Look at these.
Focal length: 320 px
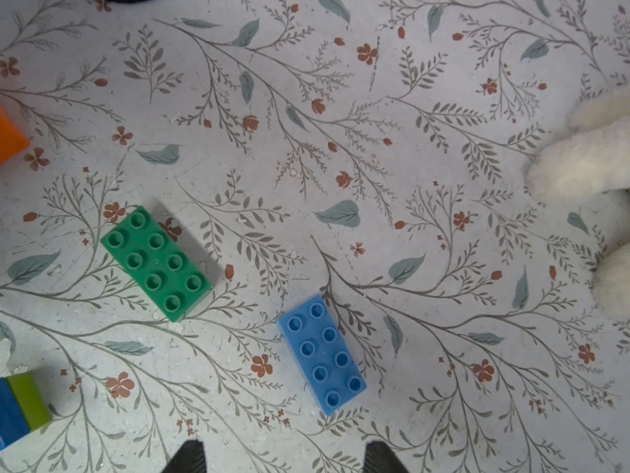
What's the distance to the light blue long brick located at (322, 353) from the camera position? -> 20.2 cm
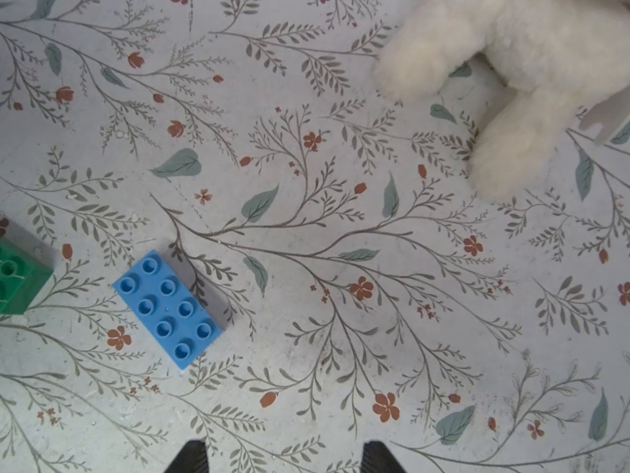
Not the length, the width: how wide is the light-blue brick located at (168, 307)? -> 3.2 cm
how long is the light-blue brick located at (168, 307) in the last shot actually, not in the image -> 6.3 cm
